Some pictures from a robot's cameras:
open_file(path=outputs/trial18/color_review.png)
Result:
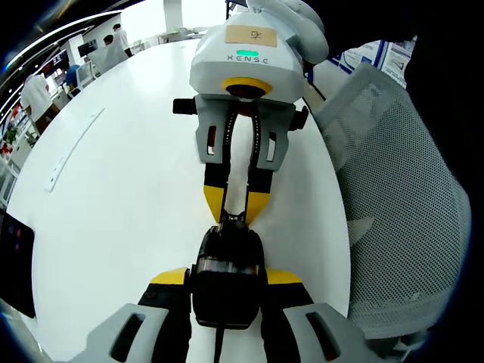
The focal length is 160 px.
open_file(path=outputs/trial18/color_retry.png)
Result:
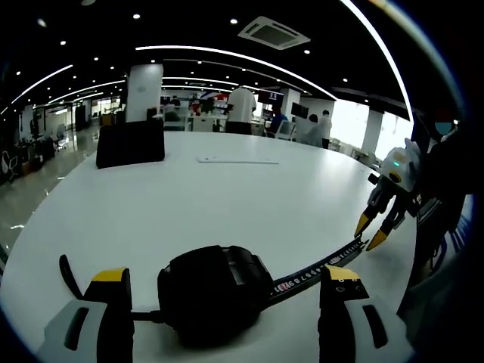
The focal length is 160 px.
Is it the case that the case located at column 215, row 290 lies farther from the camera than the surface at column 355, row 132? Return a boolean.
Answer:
false
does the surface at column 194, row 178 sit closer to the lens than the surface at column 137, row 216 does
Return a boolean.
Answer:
false
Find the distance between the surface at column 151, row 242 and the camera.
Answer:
approximately 7.4 inches
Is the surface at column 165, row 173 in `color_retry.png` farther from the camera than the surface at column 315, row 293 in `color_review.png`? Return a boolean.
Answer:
true
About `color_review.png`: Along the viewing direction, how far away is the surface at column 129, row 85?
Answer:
approximately 15.7 inches
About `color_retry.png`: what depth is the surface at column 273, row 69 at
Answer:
approximately 148.7 inches
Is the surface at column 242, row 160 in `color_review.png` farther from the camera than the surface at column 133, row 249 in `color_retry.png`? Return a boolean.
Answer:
true
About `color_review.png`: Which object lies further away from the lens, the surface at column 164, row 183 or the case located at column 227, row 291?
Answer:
the surface at column 164, row 183
